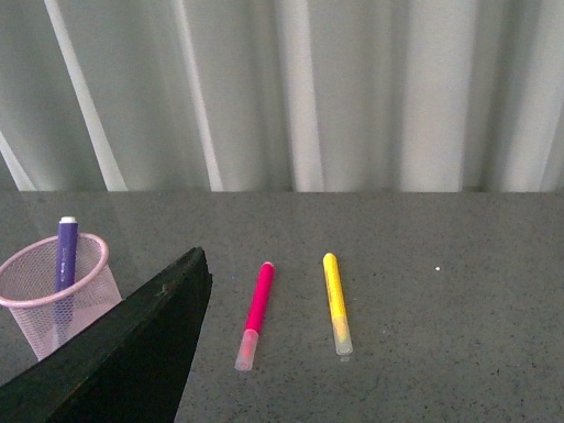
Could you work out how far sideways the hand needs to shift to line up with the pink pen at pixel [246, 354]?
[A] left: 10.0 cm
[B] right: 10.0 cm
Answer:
[A]
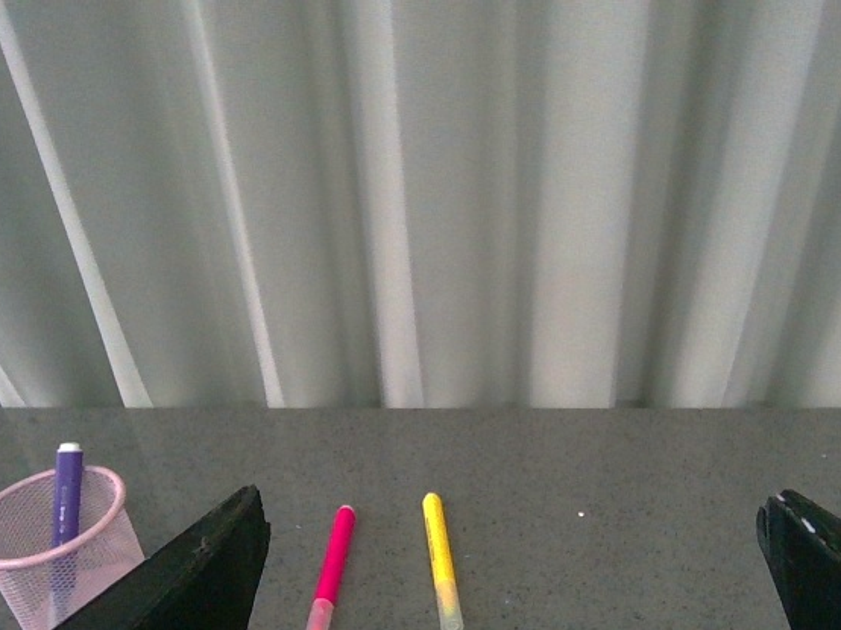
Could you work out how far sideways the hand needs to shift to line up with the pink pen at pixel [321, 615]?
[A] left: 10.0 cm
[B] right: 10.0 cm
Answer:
[A]
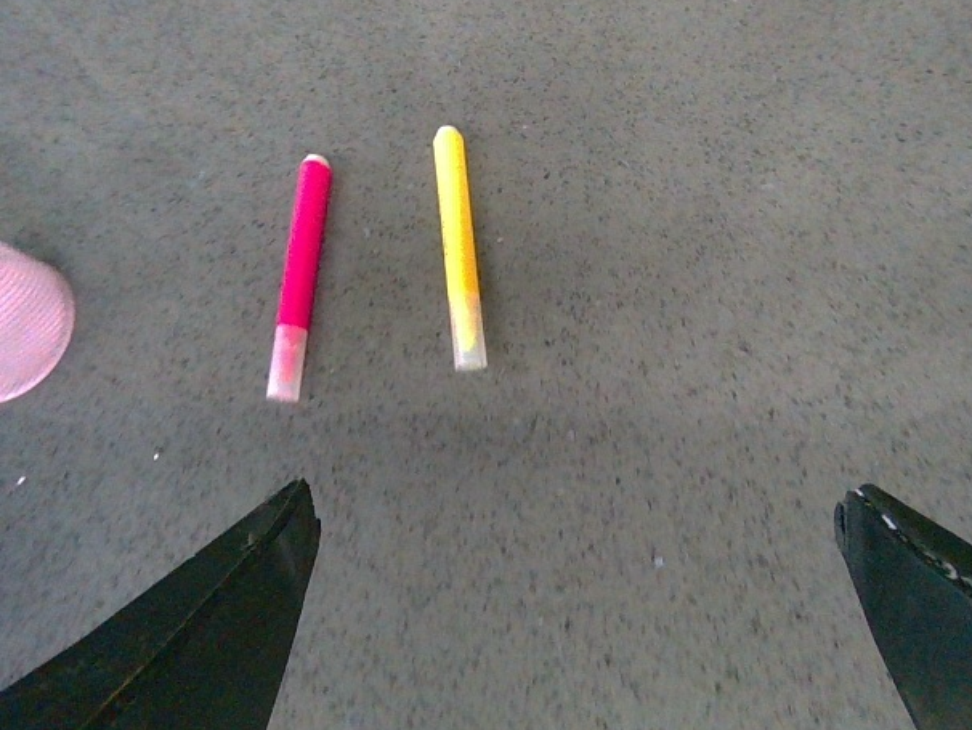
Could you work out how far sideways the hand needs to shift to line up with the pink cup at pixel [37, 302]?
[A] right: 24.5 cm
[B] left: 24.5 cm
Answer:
[B]
